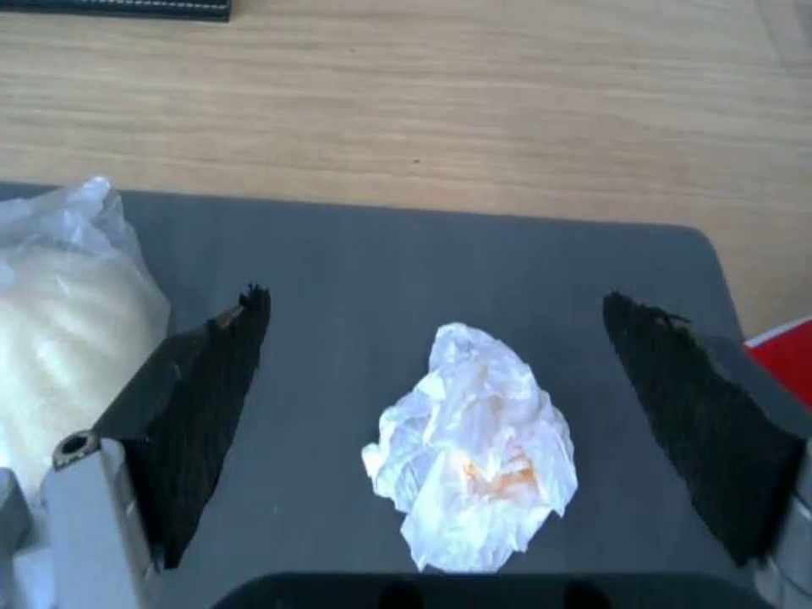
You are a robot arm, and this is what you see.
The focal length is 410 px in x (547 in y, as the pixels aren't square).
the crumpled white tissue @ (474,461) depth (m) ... 0.16
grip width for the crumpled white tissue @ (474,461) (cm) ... 8
